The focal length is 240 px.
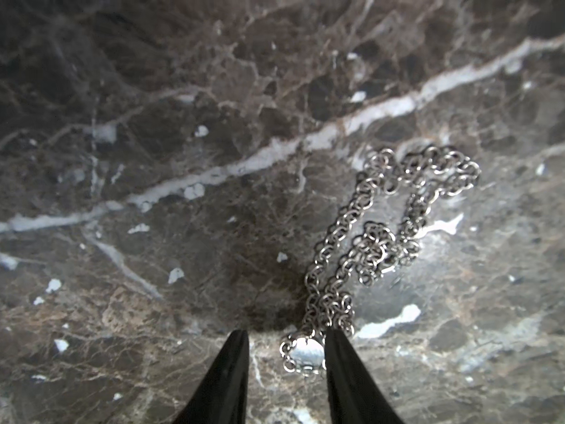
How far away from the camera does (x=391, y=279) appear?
9.8cm

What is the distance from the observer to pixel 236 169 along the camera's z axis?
87mm

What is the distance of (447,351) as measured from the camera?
108mm

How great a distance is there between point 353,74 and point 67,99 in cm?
9.8

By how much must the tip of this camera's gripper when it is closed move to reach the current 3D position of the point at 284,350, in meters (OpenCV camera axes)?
(-0.001, 0.012, 0.015)

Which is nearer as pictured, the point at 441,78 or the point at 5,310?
the point at 441,78

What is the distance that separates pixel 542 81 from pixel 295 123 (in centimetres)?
8.2

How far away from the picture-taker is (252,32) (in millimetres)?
74

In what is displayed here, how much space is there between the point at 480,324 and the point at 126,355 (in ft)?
0.530

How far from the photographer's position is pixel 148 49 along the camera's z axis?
0.252ft

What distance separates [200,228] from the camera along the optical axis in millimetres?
95

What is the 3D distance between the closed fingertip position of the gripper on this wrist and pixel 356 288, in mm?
35

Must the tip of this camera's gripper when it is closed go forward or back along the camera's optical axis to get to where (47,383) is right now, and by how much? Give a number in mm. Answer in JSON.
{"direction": "forward", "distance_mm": 26}

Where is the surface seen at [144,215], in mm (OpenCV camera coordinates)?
(-54, 1, 94)

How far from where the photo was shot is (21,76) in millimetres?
81

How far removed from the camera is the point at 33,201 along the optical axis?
3.72 inches

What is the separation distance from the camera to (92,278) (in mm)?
104

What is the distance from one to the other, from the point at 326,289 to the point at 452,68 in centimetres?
8.7

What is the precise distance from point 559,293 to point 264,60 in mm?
145

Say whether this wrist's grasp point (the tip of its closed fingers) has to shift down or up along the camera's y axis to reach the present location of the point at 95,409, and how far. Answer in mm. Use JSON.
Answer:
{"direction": "down", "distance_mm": 48}

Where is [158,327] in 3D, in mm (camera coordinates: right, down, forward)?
(-56, 49, 110)

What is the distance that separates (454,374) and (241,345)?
0.337 ft

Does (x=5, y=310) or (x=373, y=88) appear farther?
(x=5, y=310)

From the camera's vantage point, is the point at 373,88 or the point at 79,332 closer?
the point at 373,88

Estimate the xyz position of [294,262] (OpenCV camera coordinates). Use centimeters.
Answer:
(0.5, 1.9, 9.7)
